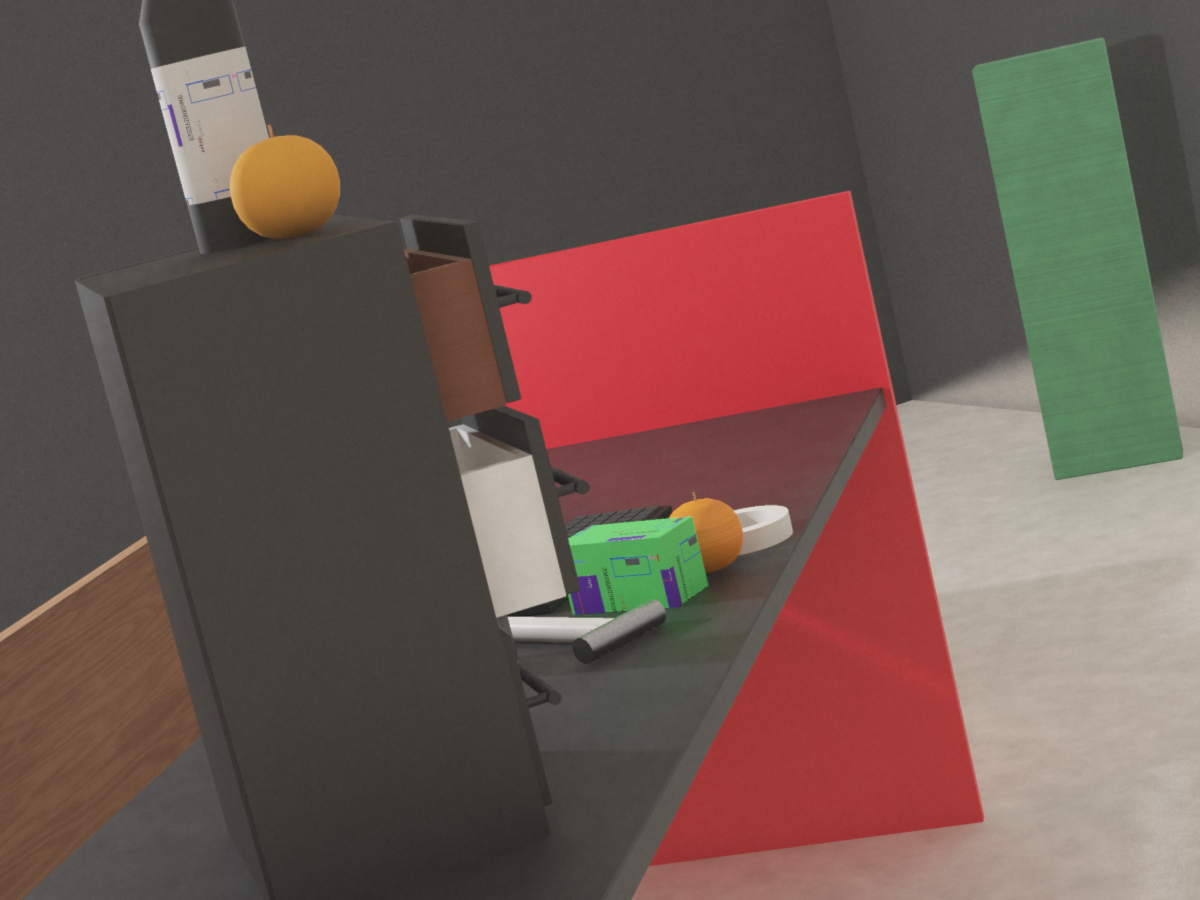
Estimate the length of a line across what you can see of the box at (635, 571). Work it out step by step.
Actual size ≈ 8.7 cm
Edges: (631, 522), (639, 604)
Size in the image = √((639 − 631)² + (604 − 522)²) = 82 px
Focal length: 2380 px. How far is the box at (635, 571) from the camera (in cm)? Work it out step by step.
Distance = focal length × actual size ÷ size in the image = 2380 × 8.7 ÷ 82 = 252.5 cm
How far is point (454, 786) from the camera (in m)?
1.817
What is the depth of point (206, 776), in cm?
221.4
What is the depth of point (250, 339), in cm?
173.2
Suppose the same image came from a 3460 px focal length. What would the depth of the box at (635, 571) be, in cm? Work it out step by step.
Distance = focal length × actual size ÷ size in the image = 3460 × 8.7 ÷ 82 = 367.1 cm
